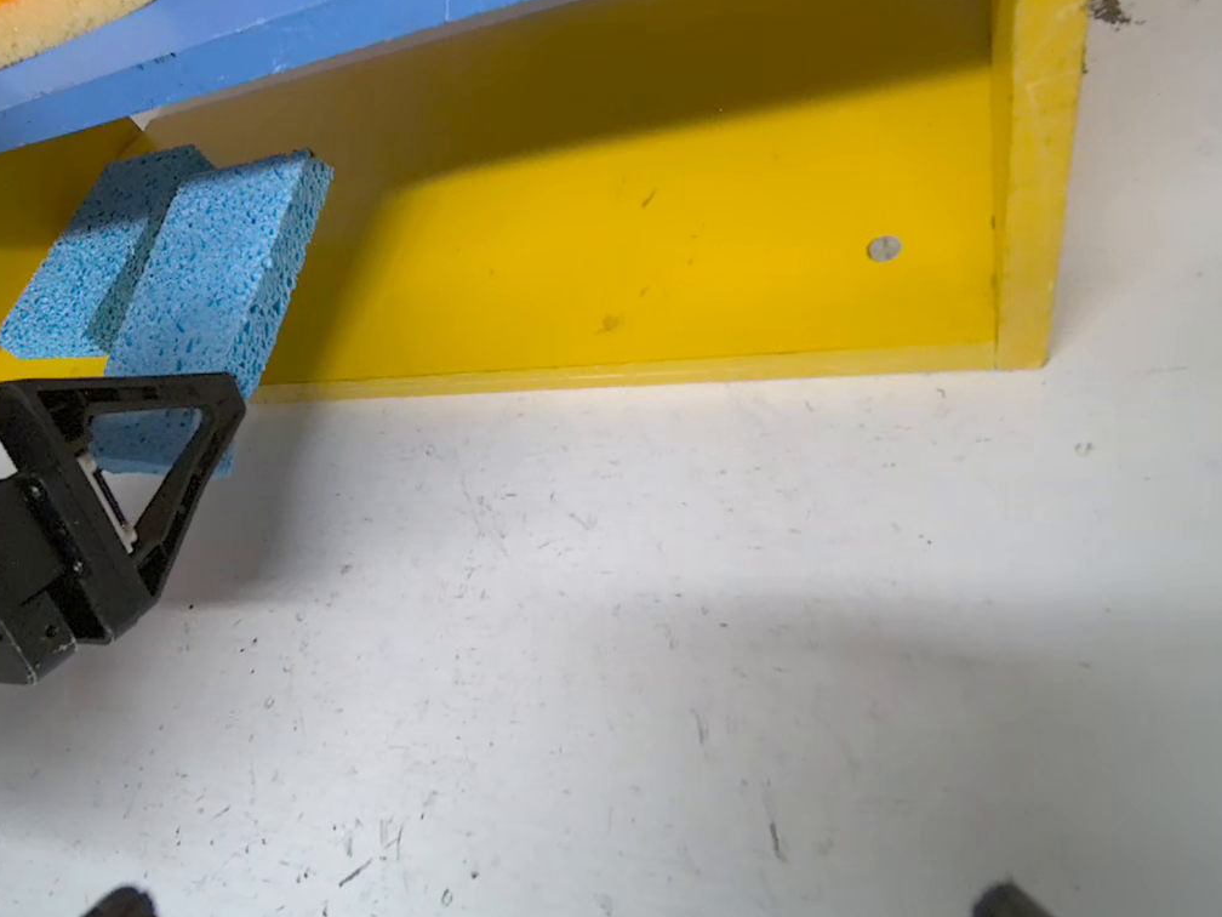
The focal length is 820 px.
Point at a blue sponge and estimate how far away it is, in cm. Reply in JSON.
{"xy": [72, 307], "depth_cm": 40.8}
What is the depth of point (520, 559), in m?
0.27
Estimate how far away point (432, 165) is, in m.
0.37
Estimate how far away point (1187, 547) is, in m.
0.19
